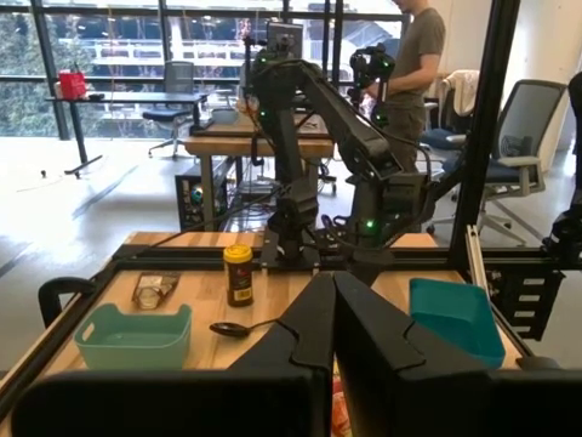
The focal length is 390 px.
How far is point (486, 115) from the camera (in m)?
0.72
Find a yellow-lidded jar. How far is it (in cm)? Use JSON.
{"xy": [238, 254], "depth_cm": 68.6}
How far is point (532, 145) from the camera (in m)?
2.50
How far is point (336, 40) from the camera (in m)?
4.05
